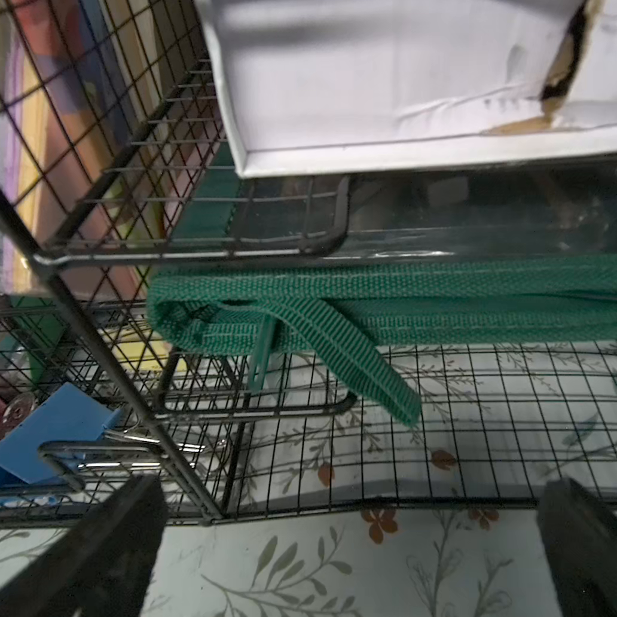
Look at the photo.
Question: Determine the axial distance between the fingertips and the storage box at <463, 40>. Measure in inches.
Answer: 1.4 inches

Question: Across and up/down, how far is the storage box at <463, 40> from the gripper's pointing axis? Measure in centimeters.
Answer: right: 2.2 centimeters, up: 9.0 centimeters

